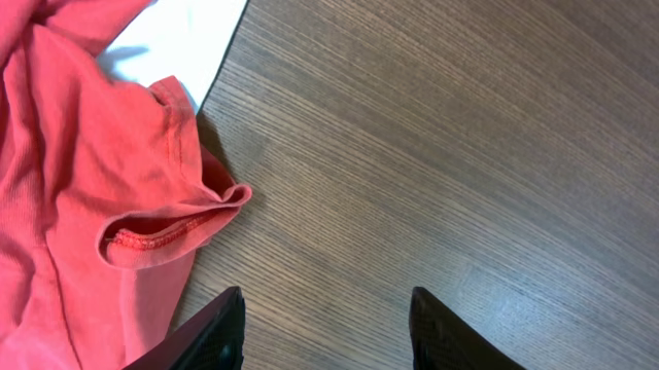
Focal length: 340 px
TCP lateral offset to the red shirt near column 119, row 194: left 113 mm
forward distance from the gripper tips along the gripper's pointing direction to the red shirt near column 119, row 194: 88 mm
